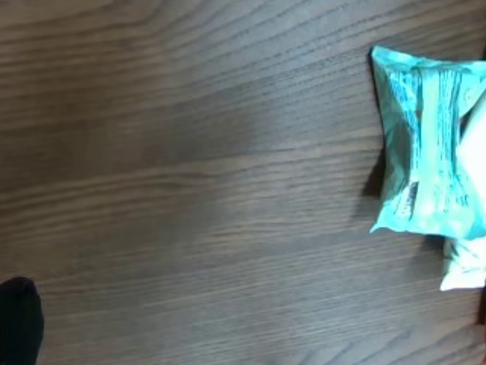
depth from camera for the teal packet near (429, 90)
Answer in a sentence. Its depth is about 32.3 centimetres.
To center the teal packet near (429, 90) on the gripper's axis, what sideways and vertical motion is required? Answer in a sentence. It's 9.1 centimetres to the right and 4.5 centimetres down.
